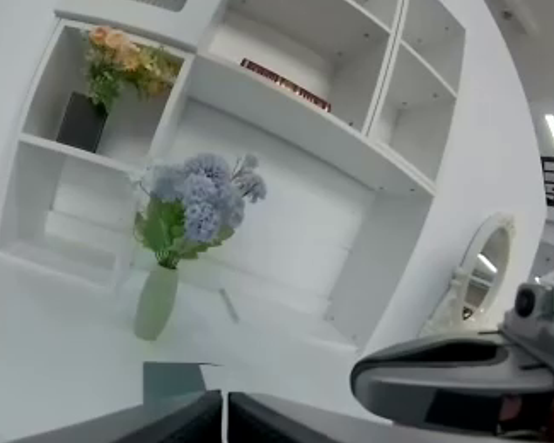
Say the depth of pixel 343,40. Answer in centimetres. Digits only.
70.4
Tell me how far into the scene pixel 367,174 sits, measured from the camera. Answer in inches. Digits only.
32.2
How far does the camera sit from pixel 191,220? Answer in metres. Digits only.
0.265
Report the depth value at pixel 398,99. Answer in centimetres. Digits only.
87.9
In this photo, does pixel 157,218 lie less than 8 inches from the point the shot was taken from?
No.
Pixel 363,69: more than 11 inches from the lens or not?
Yes.
